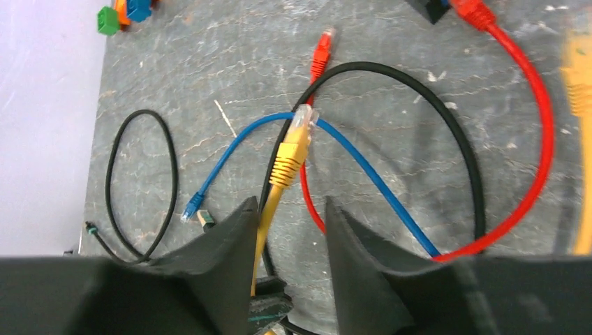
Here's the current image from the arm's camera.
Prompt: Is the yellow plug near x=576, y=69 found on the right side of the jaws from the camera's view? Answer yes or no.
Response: Yes.

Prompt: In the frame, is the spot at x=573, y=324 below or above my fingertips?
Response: Below.

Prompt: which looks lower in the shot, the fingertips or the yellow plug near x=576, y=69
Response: The fingertips.

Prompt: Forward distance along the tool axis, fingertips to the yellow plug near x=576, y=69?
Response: About 72 millimetres.

